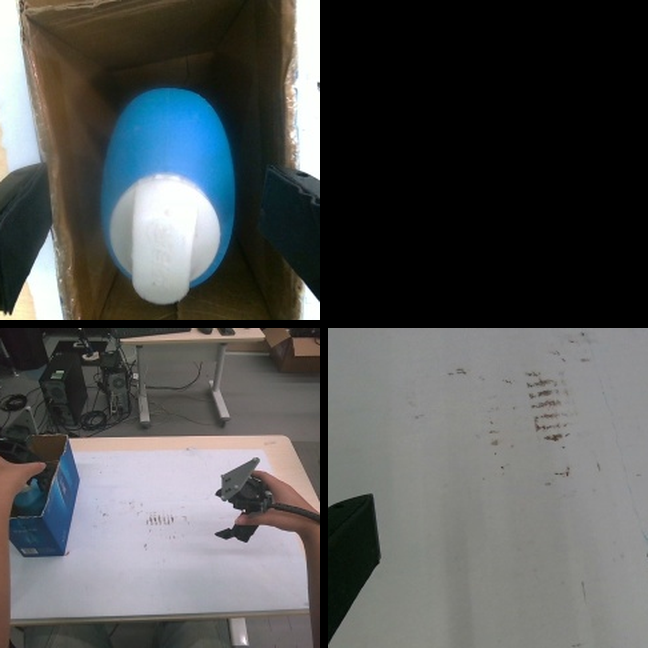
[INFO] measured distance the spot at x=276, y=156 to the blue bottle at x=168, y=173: 4.5 cm
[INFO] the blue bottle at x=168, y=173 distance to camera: 9.3 cm
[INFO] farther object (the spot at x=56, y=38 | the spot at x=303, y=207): The spot at x=56, y=38
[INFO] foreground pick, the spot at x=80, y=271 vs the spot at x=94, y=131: The spot at x=80, y=271
